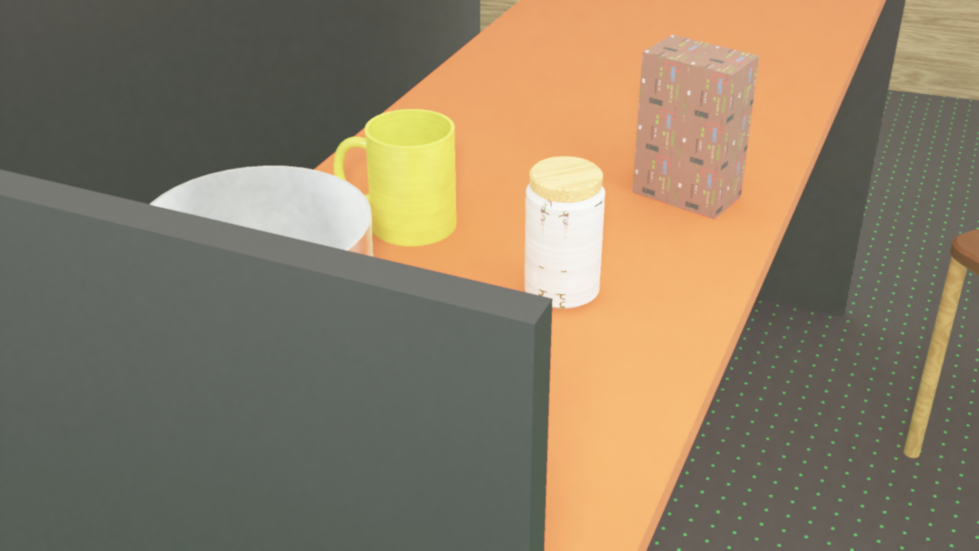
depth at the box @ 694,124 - 1199 mm
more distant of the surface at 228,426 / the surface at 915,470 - the surface at 915,470
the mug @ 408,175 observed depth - 1148 mm
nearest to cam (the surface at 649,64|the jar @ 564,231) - the jar @ 564,231
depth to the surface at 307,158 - 2036 mm
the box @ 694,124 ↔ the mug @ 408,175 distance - 298 mm
